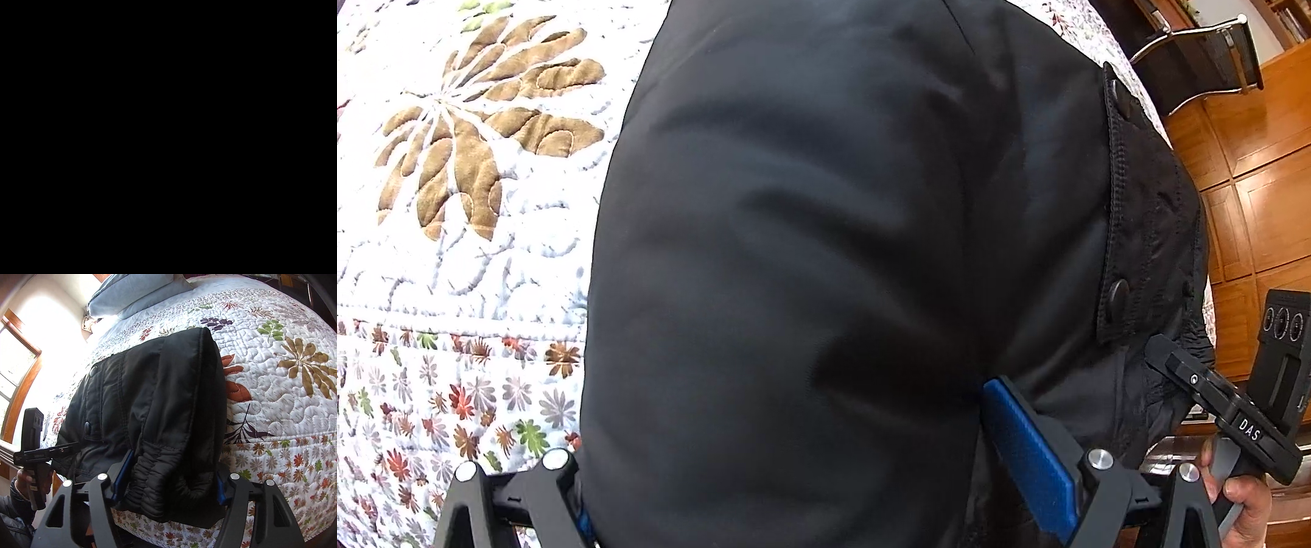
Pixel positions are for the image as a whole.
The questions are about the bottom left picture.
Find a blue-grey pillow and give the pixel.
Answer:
(134, 293)

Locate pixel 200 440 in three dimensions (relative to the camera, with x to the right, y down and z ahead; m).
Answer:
(0.021, 0.015, 0.084)

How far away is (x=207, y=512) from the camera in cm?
8.4

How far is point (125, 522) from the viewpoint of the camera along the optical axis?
0.482 ft

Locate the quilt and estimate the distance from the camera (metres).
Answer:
(273, 379), 0.117 metres

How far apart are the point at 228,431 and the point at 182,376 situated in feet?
0.275

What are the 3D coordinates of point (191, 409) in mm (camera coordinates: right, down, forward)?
(15, -6, 82)

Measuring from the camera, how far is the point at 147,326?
43.3 centimetres

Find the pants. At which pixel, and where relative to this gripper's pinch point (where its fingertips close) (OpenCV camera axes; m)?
(147, 400), offset (-0.018, -0.050, -0.028)

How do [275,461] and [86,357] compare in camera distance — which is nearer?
[275,461]

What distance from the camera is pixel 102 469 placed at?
0.131 meters

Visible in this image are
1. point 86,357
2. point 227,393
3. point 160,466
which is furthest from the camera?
point 86,357

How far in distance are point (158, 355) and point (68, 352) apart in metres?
1.972

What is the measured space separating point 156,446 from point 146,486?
0.094 feet

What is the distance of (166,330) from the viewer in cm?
30.4

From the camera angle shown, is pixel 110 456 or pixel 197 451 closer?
pixel 197 451

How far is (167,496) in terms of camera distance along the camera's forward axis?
2.97 inches

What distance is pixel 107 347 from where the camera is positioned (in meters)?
0.551

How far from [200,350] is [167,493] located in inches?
3.99

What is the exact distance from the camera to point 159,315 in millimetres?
443
